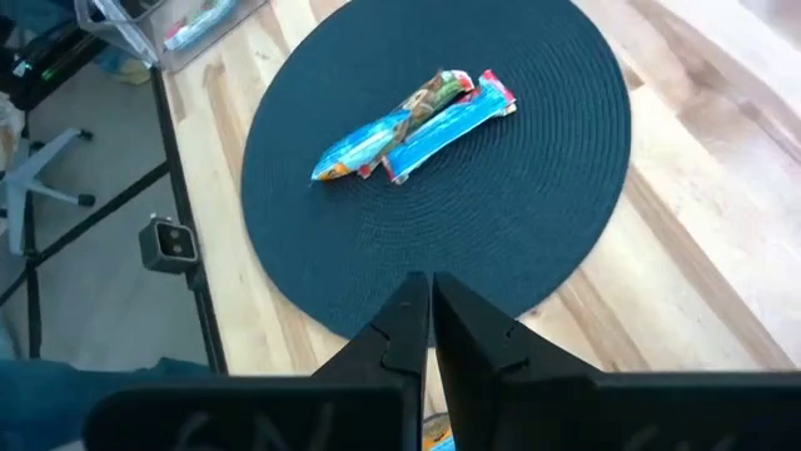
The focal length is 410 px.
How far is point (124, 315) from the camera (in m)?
1.624
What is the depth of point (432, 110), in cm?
36.4
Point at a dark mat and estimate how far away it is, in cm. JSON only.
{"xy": [526, 238], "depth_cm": 32.2}
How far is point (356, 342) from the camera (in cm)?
6.8
